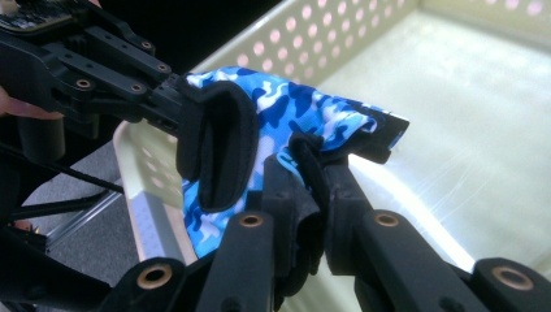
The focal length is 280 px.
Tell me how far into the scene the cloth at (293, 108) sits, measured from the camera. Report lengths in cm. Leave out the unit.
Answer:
9.4
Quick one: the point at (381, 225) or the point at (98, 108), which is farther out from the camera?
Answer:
point at (98, 108)
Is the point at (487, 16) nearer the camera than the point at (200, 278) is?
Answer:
no
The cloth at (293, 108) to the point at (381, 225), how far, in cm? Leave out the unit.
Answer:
4.7
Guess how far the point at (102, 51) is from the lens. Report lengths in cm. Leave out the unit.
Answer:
16.1
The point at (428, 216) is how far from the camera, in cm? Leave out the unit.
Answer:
17.3
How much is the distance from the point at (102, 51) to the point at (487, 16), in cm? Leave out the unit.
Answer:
27.7
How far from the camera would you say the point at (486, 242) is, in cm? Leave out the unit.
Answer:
15.5
